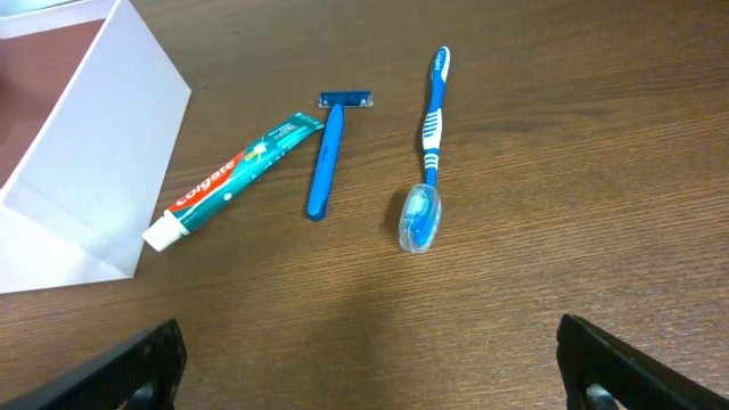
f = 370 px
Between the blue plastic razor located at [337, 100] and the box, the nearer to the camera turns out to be the box.
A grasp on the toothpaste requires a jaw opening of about 0.9 inches.
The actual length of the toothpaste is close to 5.6 inches.
